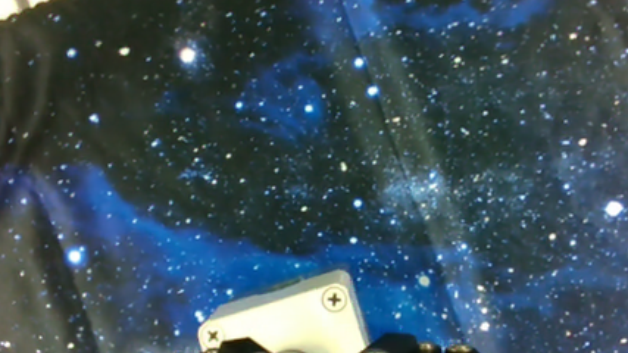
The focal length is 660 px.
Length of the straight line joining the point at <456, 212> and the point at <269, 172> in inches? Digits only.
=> 4.4
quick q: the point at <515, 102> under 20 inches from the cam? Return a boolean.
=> True
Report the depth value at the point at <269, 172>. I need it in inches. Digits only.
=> 15.4
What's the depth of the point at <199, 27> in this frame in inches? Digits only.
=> 15.5
